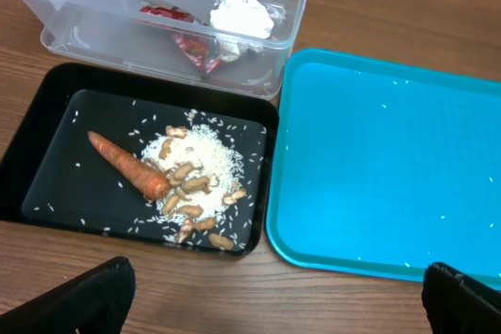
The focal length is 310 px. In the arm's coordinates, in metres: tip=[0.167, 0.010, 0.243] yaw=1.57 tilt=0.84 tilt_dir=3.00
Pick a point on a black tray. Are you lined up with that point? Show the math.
Black tray: pixel (38, 180)
Spot straight below the gripper: (243, 283)
Gap right in the image ≈ -0.229 m
Gap up in the image ≈ 0.104 m
Image right, in the arm's axes = (cos(yaw), sin(yaw)) = (cos(1.57), sin(1.57)) = (0.001, 1.000)
Image up, in the arm's axes = (-sin(yaw), cos(yaw)) = (-1.000, 0.001)
Move = gap right × image right + gap up × image up = -0.229 × (0.001, 1.000) + 0.104 × (-1.000, 0.001) = (-0.104, -0.229) m
Goal = tip + move = (0.167, 0.010) + (-0.104, -0.229) = (0.063, -0.219) m
Length of the move = √((-0.104)² + (-0.229)²) = 0.252 m
Lined up (within 0.02 m)? 0.252 ≥ 0.02, so no
